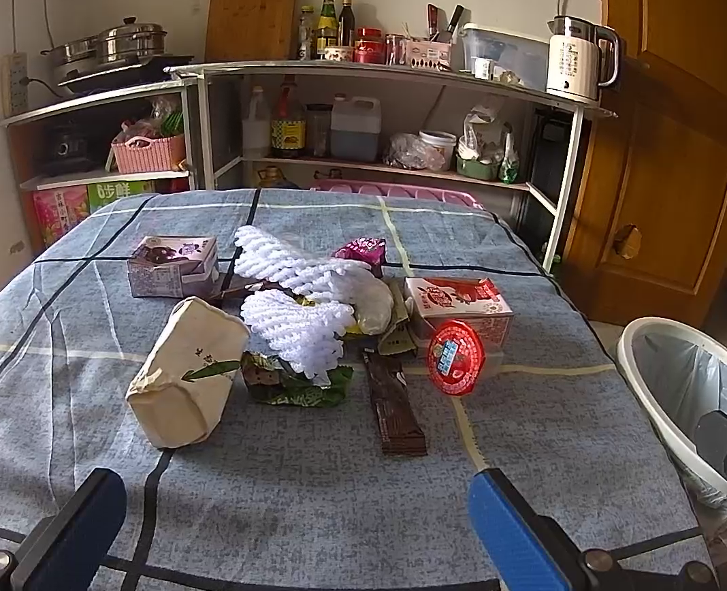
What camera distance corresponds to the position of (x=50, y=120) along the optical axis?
1055 millimetres

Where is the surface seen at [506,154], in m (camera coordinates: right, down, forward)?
(0.487, -0.477, 1.291)

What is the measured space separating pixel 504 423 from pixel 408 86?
54.20 inches

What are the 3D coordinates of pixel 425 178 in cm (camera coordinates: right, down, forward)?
(21.5, -39.7, 137.9)

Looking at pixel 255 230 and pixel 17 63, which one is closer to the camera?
pixel 255 230

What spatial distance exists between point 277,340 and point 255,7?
1437 mm

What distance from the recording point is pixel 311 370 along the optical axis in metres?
0.209

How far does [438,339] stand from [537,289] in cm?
17.6

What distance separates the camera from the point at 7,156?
97.5 cm

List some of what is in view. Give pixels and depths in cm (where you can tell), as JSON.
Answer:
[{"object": "cream paper-wrapped block", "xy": [184, 412], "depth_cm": 19.3}, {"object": "blue-grey checked tablecloth", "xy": [277, 521], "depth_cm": 17.0}, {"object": "red-and-white carton", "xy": [461, 307], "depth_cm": 29.6}, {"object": "dark brown flat wrapper", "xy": [394, 406], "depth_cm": 23.9}, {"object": "green crumpled wrapper", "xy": [297, 385]}, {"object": "red round foil lid", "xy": [455, 358], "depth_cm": 26.0}]

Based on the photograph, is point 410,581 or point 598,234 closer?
point 410,581

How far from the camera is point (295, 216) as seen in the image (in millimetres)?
506

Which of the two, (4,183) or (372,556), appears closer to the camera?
(372,556)

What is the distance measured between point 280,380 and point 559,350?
22.9 cm

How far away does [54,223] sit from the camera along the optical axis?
3.877 ft

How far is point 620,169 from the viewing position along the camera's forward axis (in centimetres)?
112.8

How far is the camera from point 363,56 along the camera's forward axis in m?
1.172

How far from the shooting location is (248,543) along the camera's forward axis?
0.519 feet
